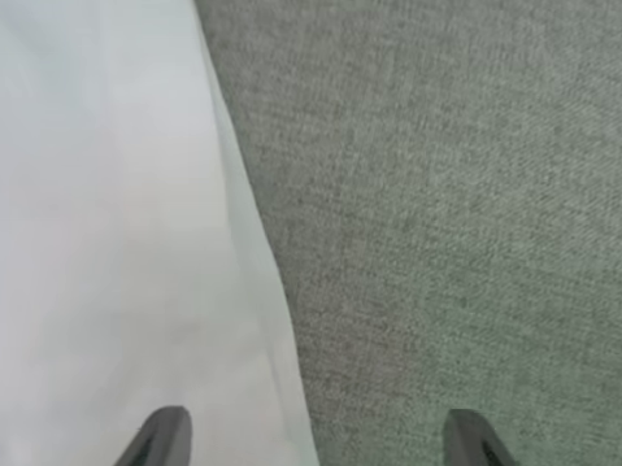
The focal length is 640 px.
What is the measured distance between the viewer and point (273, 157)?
0.467 ft

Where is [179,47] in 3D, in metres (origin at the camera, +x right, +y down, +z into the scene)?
(-0.028, -0.039, 0.143)

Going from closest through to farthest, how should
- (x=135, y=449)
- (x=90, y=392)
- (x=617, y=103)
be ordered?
(x=135, y=449), (x=90, y=392), (x=617, y=103)

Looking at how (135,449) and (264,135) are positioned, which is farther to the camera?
(264,135)

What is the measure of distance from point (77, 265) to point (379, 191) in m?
0.066

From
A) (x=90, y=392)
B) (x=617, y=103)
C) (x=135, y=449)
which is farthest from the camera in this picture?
(x=617, y=103)

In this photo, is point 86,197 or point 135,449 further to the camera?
point 86,197

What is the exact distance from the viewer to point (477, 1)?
160 mm

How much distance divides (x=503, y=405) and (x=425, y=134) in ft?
0.210

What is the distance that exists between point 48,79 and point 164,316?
0.054 meters

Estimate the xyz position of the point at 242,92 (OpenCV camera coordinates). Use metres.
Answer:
(-0.015, -0.030, 0.144)

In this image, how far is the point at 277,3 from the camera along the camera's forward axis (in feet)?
0.493

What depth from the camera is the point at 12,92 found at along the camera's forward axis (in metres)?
0.134

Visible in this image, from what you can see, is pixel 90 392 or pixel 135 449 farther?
pixel 90 392

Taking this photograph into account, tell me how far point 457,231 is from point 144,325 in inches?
2.84

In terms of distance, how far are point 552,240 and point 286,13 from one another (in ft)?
0.262

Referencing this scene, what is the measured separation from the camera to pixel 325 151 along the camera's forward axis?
0.145m

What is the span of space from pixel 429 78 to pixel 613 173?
5.1 cm

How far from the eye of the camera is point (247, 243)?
13.7cm

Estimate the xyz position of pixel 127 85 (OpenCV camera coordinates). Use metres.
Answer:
(-0.039, -0.031, 0.139)

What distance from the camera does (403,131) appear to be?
15.0 cm

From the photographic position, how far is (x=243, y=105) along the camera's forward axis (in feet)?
0.471

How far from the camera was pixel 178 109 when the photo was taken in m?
0.140
